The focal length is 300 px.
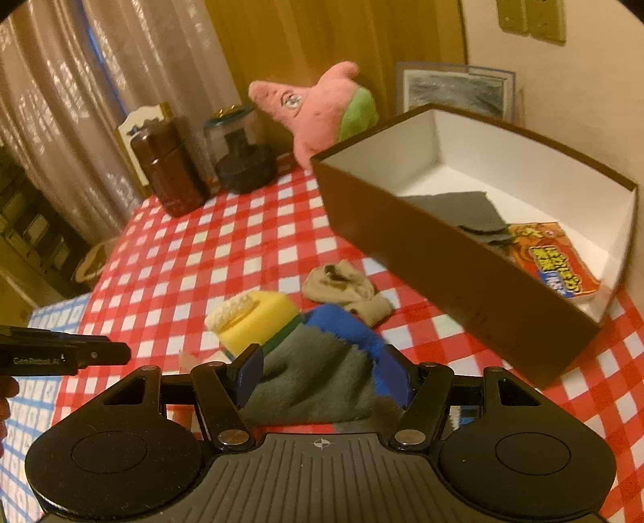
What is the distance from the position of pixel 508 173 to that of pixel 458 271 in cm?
25.0

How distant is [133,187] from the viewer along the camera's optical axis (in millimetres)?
1492

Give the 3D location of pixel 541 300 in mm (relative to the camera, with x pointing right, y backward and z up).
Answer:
(149, -163, -14)

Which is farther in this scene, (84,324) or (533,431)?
(84,324)

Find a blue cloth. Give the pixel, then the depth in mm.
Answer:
(342, 322), 275 mm

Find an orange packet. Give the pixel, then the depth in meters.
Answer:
[556, 266], 0.262 meters

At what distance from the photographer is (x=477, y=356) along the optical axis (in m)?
0.252

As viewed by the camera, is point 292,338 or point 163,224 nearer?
point 292,338

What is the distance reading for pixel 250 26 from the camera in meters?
0.409

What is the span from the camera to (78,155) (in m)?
1.231

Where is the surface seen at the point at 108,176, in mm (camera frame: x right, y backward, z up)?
(-1276, -1399, 618)

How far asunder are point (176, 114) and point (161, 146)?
3.239ft

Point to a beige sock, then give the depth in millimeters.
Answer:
(346, 288), 329 millimeters

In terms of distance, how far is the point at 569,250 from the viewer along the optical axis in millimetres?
272

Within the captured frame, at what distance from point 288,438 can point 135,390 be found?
0.169ft

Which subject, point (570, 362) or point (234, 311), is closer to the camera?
point (570, 362)

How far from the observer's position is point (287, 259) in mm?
403

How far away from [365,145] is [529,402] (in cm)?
37.3

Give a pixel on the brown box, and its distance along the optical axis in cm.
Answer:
(451, 278), 24.6 cm

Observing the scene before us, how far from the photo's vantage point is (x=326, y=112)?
456mm

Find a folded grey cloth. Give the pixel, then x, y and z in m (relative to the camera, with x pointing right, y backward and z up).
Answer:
(463,211), at (0.180, -0.345, 0.085)

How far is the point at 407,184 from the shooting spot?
1.472 feet
